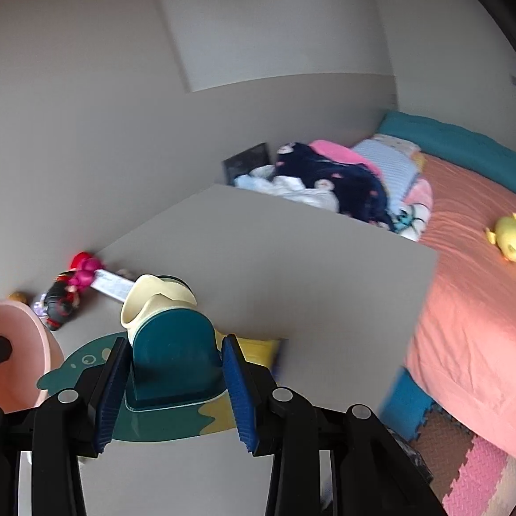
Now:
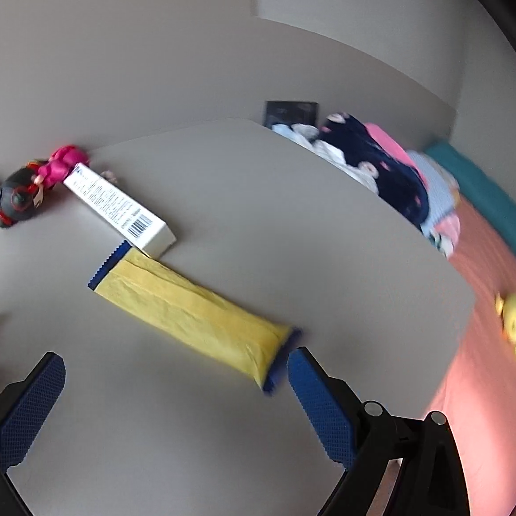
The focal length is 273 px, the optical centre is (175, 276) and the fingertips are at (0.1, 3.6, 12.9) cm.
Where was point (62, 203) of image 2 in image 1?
[96, 301]
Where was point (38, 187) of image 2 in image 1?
[74, 295]
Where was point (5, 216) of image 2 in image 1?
[55, 322]
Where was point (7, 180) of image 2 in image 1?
[47, 294]
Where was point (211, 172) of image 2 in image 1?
[197, 244]
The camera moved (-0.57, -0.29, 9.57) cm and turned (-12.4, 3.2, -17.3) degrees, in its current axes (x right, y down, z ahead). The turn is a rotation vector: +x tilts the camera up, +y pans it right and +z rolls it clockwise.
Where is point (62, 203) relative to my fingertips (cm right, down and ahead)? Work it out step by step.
In image 1: (96, 301)
Lens distortion: too large to triangulate
Estimated depth: about 28.4 cm
Right of the camera: about -12.8 cm
Down from the camera: about -8.3 cm
From the fingertips = (right, down, depth) - fingertips = (-12.8, -8.3, 28.4) - (0.1, 3.6, 12.9) = (-12.9, -11.9, 15.5) cm
If I closed now, would that point be between the fingertips? no
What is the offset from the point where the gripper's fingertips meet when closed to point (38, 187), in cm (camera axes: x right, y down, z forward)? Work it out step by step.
In image 1: (74, 295)
Lens distortion: too large to triangulate
Estimated depth: about 24.7 cm
Right of the camera: about -14.2 cm
Down from the camera: about -9.2 cm
From the fingertips = (right, down, depth) - fingertips = (-14.2, -9.2, 24.7) - (0.1, 3.6, 12.9) = (-14.3, -12.8, 11.8) cm
If I closed now, would that point be between the fingertips? no
